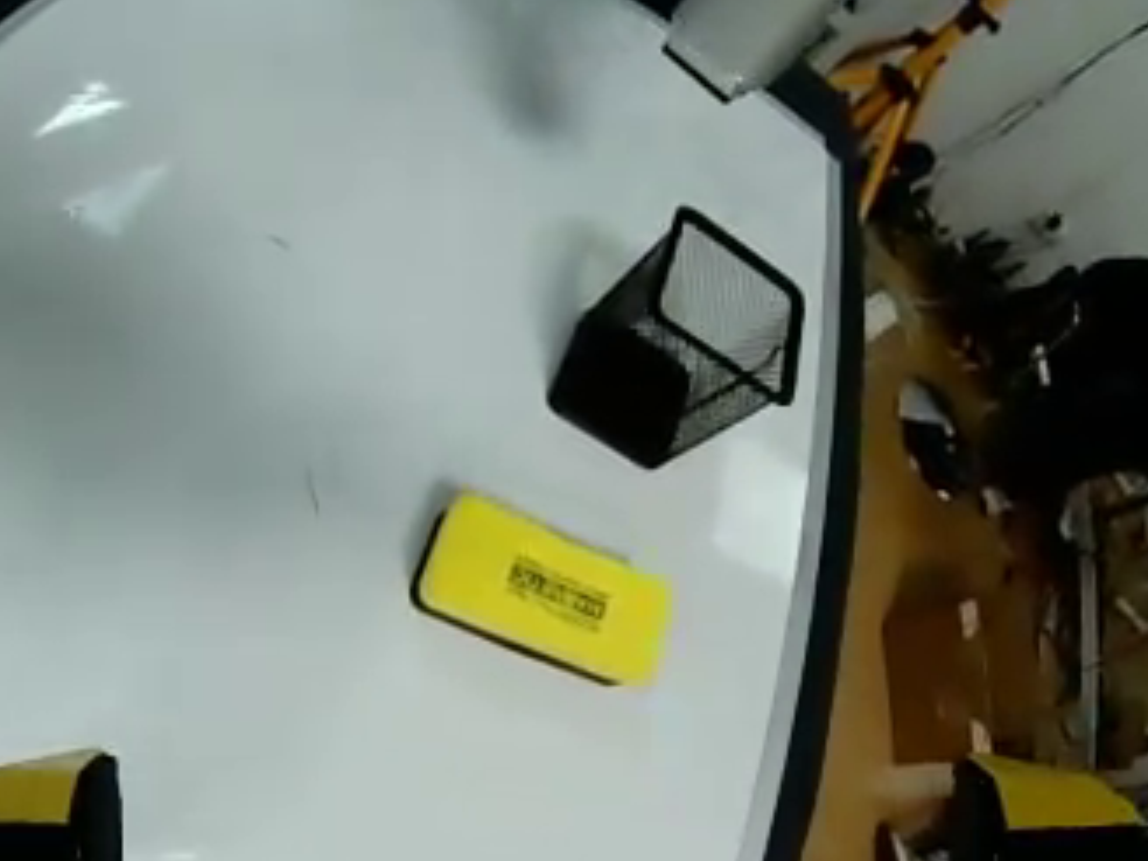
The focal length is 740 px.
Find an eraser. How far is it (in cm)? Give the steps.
Position in the image: (544, 586)
Endpoints: (522, 654), (570, 541)
Size in the image = sqrt((570 - 522)**2 + (654 - 541)**2) = 123 px
Actual size ~ 5.2 cm
Depth = focal length * actual size / size in the image = 740 * 5.2 / 123 = 31.3 cm
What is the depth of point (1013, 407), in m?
1.634
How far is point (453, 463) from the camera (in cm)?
33.4
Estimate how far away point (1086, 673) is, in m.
1.732
